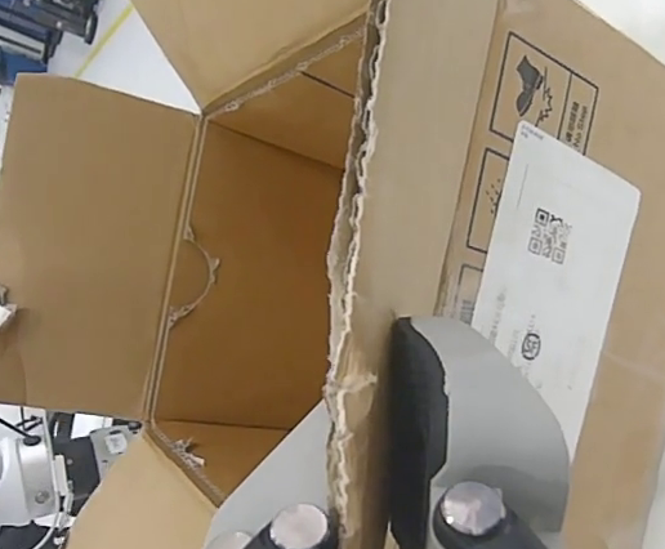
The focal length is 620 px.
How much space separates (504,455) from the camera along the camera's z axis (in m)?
0.088

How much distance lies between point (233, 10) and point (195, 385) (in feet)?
0.832

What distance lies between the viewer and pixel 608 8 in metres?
0.368

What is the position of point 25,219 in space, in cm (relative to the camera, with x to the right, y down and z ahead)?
(-20.2, -3.5, 42.7)

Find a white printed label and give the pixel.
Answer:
(562, 250)

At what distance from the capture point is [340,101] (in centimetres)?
35.2

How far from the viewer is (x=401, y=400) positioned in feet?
0.353

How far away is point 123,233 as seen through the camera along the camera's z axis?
44.0 cm

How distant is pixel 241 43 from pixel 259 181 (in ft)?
0.423

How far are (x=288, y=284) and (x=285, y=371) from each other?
0.070 metres

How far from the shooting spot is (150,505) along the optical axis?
1.193ft

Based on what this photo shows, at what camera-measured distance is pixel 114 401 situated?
444 millimetres

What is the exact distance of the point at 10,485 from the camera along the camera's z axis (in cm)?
53.0

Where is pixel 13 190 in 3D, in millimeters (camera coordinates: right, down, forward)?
(-208, -54, 426)
